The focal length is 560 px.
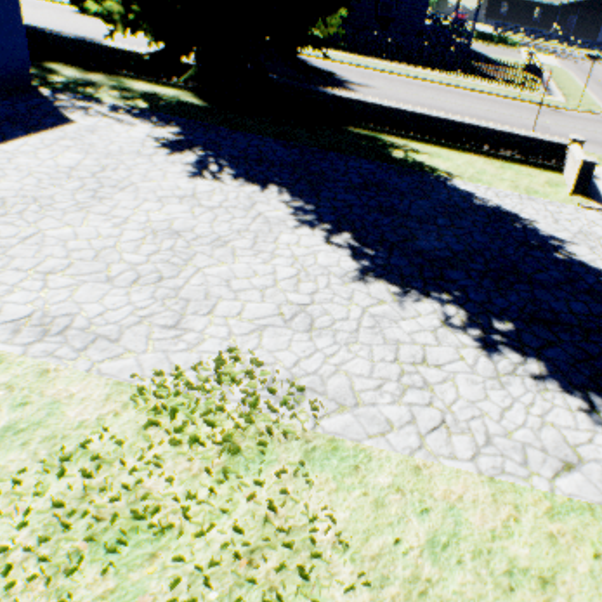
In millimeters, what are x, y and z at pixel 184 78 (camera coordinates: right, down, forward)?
(-3491, -6959, 18485)

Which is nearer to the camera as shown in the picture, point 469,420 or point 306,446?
point 306,446

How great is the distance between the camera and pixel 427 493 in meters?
5.12

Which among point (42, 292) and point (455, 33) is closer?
point (42, 292)

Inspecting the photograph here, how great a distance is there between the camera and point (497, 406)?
629cm

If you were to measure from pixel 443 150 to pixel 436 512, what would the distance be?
13.3 meters

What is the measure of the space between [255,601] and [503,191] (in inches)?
469

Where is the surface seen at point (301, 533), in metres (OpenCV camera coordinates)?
(0.03, 1.98, 4.68)

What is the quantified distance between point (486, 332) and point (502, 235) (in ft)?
13.2

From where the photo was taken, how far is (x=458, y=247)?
33.5ft

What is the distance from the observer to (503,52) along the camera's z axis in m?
47.9

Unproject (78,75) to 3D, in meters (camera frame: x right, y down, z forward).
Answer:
(-6.49, -6.74, 18.13)

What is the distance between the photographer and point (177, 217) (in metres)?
9.98

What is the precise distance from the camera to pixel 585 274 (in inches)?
383

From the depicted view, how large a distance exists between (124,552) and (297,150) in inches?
452

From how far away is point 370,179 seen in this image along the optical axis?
13.0 m

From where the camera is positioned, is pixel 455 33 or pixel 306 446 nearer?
pixel 306 446

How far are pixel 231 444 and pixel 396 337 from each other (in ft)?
9.38

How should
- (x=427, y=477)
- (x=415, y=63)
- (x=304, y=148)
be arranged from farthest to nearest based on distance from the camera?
1. (x=415, y=63)
2. (x=304, y=148)
3. (x=427, y=477)

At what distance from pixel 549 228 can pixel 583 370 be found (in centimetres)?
547

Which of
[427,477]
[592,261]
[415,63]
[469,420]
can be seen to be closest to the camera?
[427,477]

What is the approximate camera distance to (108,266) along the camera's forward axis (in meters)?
8.31

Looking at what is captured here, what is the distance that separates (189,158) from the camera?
12.7 meters
